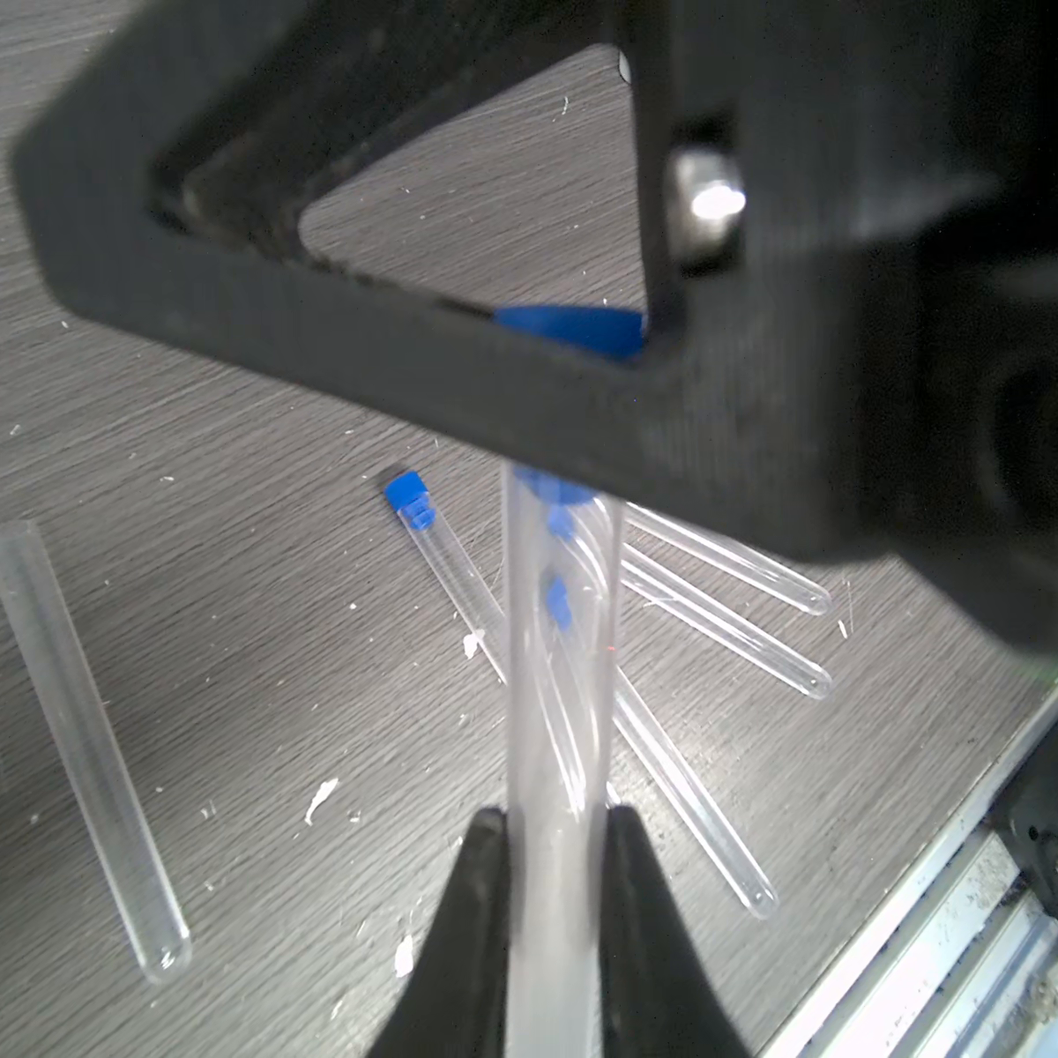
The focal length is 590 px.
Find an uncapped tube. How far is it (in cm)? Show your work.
Location: (86, 741)
Edges: (4, 525), (171, 971)
Size in the image = √((171 − 4)² + (971 − 525)²) = 476 px
True size ≈ 15.0 cm
Depth = focal length × true size ÷ size in the image = 590 × 15.0 ÷ 476 = 18.6 cm
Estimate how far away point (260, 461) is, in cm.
23.6
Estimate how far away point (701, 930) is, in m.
0.240
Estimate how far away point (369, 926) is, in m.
0.209
